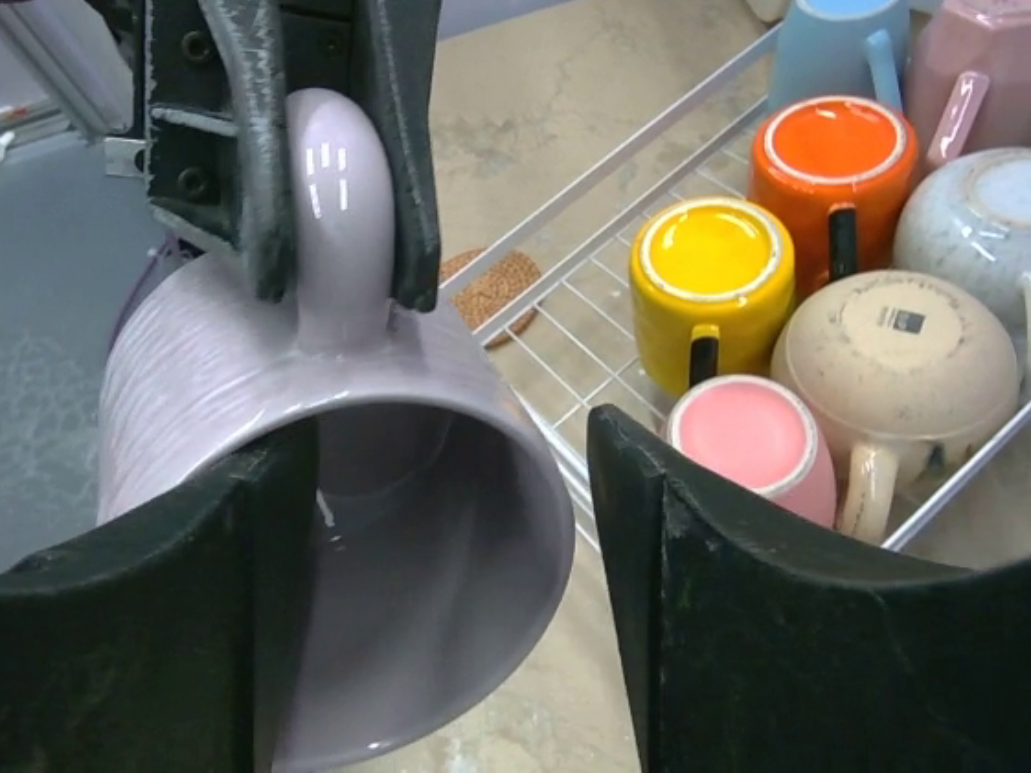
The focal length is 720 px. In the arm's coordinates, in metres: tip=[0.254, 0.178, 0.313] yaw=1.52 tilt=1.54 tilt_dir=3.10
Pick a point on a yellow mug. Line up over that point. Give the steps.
Yellow mug: at (712, 263)
Going straight down, the gripper lands at: (451, 418)
Error right in the image ≈ 0.085 m
Error up in the image ≈ 0.177 m
Image right, in the arm's axes = (cos(yaw), sin(yaw)) = (cos(1.52), sin(1.52)) = (0.051, 0.999)
Image up, in the arm's axes = (-sin(yaw), cos(yaw)) = (-0.999, 0.051)
Move = error right × image right + error up × image up = 0.085 × (0.051, 0.999) + 0.177 × (-0.999, 0.051) = (-0.172, 0.094) m
Goal = tip + move = (0.254, 0.178) + (-0.172, 0.094) = (0.082, 0.272) m
Length of the move = √((-0.172)² + 0.094²) = 0.196 m
Lined up before moving (within 0.02 m)? 0.196 ≥ 0.02, so no
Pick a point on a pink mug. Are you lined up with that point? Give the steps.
Pink mug: at (741, 425)
Going straight down, the gripper lands at: (451, 418)
Error right in the image ≈ 0.075 m
Error up in the image ≈ 0.073 m
Image right, in the arm's axes = (cos(yaw), sin(yaw)) = (cos(1.52), sin(1.52)) = (0.051, 0.999)
Image up, in the arm's axes = (-sin(yaw), cos(yaw)) = (-0.999, 0.051)
Move = error right × image right + error up × image up = 0.075 × (0.051, 0.999) + 0.073 × (-0.999, 0.051) = (-0.069, 0.079) m
Goal = tip + move = (0.254, 0.178) + (-0.069, 0.079) = (0.185, 0.257) m
Length of the move = √((-0.069)² + 0.079²) = 0.105 m
Lined up (within 0.02 m)? 0.105 ≥ 0.02, so no
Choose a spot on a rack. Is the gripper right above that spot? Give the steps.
Rack: at (574, 360)
Going straight down, the gripper lands at: (451, 418)
Error right in the image ≈ -0.004 m
Error up in the image ≈ 0.222 m
Image right, in the arm's axes = (cos(yaw), sin(yaw)) = (cos(1.52), sin(1.52)) = (0.051, 0.999)
Image up, in the arm's axes = (-sin(yaw), cos(yaw)) = (-0.999, 0.051)
Move = error right × image right + error up × image up = -0.004 × (0.051, 0.999) + 0.222 × (-0.999, 0.051) = (-0.222, 0.007) m
Goal = tip + move = (0.254, 0.178) + (-0.222, 0.007) = (0.032, 0.185) m
Length of the move = √((-0.222)² + 0.007²) = 0.222 m
Lined up (within 0.02 m)? 0.222 ≥ 0.02, so no
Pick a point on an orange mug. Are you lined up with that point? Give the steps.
Orange mug: at (835, 158)
Going straight down, the gripper lands at: (451, 418)
Error right in the image ≈ 0.160 m
Error up in the image ≈ 0.231 m
Image right, in the arm's axes = (cos(yaw), sin(yaw)) = (cos(1.52), sin(1.52)) = (0.051, 0.999)
Image up, in the arm's axes = (-sin(yaw), cos(yaw)) = (-0.999, 0.051)
Move = error right × image right + error up × image up = 0.160 × (0.051, 0.999) + 0.231 × (-0.999, 0.051) = (-0.223, 0.172) m
Goal = tip + move = (0.254, 0.178) + (-0.223, 0.172) = (0.031, 0.350) m
Length of the move = √((-0.223)² + 0.172²) = 0.282 m
Lined up (within 0.02 m)? 0.282 ≥ 0.02, so no
